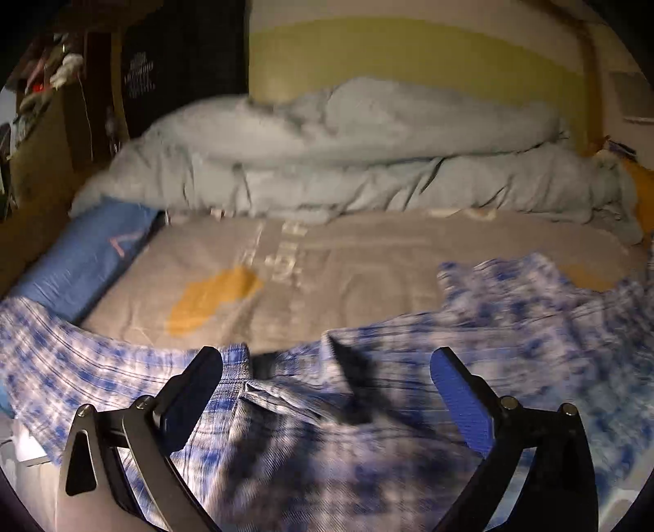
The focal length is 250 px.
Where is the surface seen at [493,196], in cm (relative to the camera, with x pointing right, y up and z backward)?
(32.5, 15.5, -39.8)

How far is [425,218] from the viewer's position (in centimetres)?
41.6

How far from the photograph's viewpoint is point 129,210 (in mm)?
440

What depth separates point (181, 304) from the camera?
0.987 feet

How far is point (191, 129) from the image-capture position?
43.7cm

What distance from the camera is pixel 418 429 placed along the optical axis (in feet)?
0.494

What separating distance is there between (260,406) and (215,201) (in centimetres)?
47.3

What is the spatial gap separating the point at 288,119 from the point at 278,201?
166 mm

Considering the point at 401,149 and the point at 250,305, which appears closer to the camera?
the point at 250,305

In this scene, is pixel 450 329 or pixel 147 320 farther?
pixel 147 320

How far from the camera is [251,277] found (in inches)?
13.02

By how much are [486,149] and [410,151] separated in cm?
18.0

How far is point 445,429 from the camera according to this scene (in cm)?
14.7

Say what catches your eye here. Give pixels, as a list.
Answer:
- green wall band [409,53]

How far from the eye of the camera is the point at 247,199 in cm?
48.3

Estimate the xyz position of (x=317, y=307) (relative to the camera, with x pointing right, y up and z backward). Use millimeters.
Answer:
(-11, -37, -289)

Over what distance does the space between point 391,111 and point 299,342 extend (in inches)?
17.40

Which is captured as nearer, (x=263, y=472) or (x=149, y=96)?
(x=263, y=472)
